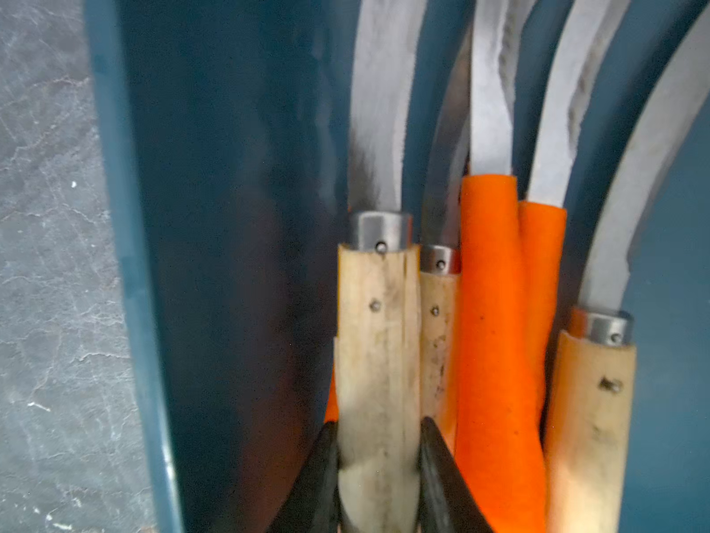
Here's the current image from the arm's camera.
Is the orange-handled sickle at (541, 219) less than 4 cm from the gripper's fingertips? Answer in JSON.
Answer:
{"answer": false}
